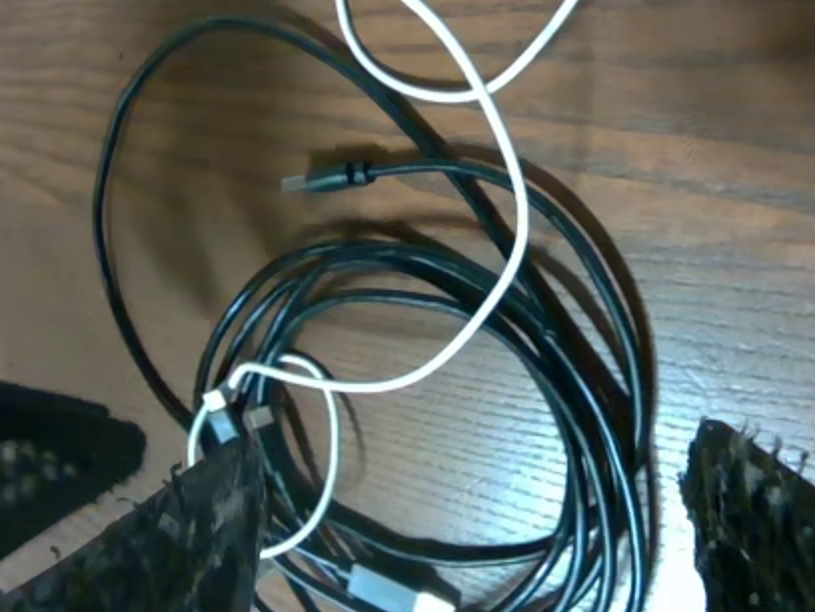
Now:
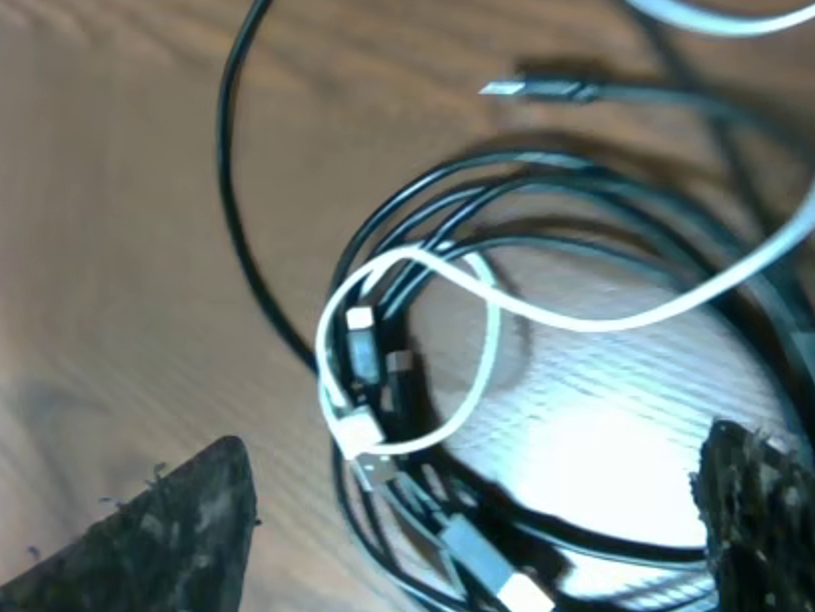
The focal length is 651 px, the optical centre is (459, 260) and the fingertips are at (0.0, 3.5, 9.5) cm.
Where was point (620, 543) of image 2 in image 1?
[483, 549]
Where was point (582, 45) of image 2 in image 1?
[357, 133]
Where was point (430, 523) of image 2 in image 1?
[336, 580]
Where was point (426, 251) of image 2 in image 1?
[264, 364]
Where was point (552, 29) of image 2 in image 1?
[332, 124]
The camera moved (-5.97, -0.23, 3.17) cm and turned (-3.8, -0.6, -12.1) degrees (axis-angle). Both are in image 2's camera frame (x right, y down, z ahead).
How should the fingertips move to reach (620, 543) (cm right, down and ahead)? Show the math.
Same point in image 1: (483, 549)
Lens distortion: small
Corrected for the turn = (483, 549) rotated by (3.8, 0.6, 12.1) degrees = (434, 498)
Parallax in x = 434 - 620 = -186 px
Pixels from centre = 434 - 459 = -25 px
Depth = (focal length * move right - pixels from centre * move ahead) / parallax = (651 * (-5.97) - (-25) * 3.17) / (-186) = (-3886.47 - (-79.25)) / (-186) = -3807.22 / (-186) = 20.5 cm
Right of the camera = (x - centre x) * depth / focal length = (620 - 459) * 20.5 / 651 = 5.1 cm
Down from the camera = (y - centre y) * depth / focal length = (543 - 260) * 20.5 / 651 = 8.9 cm
Offset = (right, down, depth) - fingertips = (5.1, 8.9, 20.5) - (0.0, 3.5, 9.5) = (5.1, 5.4, 11.0) cm
Between the fingers? no
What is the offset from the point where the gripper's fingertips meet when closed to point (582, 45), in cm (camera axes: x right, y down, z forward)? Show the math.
Same point in image 1: (357, 133)
Lens distortion: small
Corrected for the turn = (357, 133) rotated by (3.8, 0.6, 12.1) degrees = (396, 70)
Parallax in x = 396 - 582 = -186 px
Pixels from centre = 396 - 459 = -63 px
Depth = (focal length * move right - pixels from centre * move ahead) / parallax = (651 * (-5.97) - (-63) * 3.17) / (-186) = (-3886.47 - (-199.71)) / (-186) = -3686.76 / (-186) = 19.8 cm
Right of the camera = (x - centre x) * depth / focal length = (582 - 459) * 19.8 / 651 = 3.7 cm
Down from the camera = (y - centre y) * depth / focal length = (45 - 260) * 19.8 / 651 = -6.5 cm
Offset = (right, down, depth) - fingertips = (3.7, -6.5, 19.8) - (0.0, 3.5, 9.5) = (3.7, -10.0, 10.3) cm
Between the fingers? no
